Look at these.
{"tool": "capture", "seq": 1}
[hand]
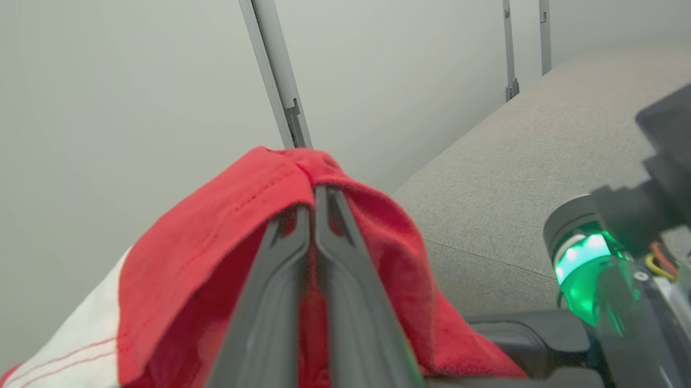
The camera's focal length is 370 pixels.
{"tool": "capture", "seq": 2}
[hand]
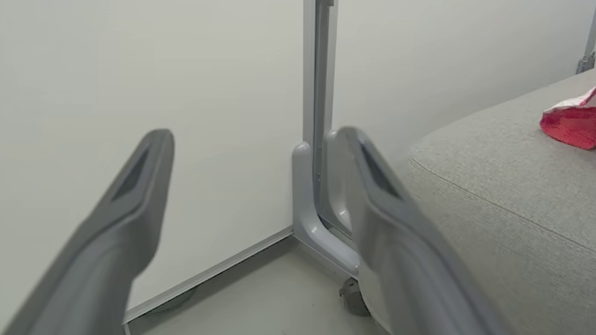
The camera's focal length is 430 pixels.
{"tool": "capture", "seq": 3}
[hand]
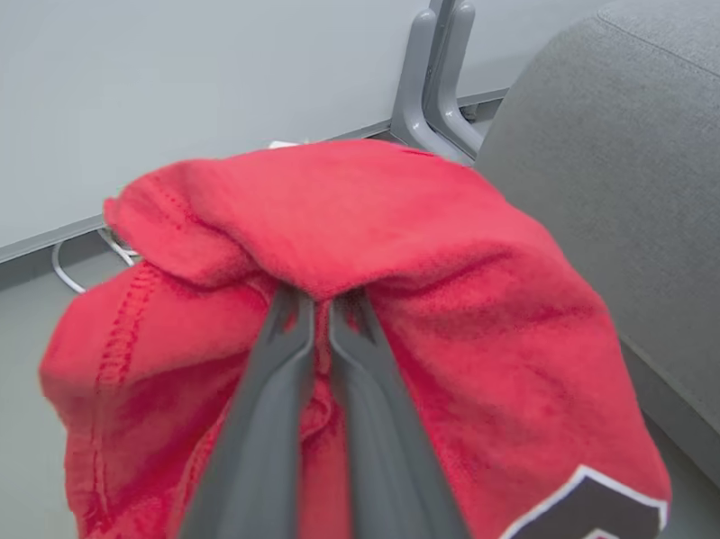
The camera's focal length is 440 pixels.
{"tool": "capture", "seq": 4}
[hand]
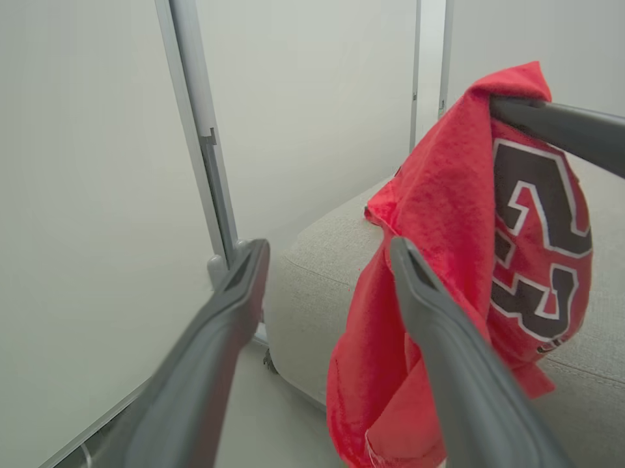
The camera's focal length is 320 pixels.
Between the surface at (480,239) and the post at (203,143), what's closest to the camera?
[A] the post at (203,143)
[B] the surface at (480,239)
B
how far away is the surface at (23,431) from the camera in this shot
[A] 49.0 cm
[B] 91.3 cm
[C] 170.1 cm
A
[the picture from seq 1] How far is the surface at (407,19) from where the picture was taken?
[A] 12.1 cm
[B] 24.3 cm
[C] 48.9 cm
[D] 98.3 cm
D
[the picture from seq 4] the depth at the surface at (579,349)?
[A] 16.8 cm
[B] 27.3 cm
B
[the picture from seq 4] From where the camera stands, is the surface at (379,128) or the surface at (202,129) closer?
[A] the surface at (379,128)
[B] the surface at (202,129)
B
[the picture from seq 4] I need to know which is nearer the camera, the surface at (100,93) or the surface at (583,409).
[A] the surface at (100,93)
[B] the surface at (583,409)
B
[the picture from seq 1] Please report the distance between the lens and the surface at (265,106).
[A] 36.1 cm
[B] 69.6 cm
B
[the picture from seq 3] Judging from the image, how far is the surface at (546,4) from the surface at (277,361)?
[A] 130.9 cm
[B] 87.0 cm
B
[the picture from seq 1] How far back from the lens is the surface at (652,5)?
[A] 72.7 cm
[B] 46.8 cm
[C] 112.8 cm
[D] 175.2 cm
C
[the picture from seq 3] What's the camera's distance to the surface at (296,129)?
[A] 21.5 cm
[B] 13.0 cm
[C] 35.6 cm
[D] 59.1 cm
D
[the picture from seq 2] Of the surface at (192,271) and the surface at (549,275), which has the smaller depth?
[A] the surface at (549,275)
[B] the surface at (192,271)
A
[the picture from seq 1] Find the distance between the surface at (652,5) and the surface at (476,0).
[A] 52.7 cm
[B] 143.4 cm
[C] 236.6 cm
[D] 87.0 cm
A
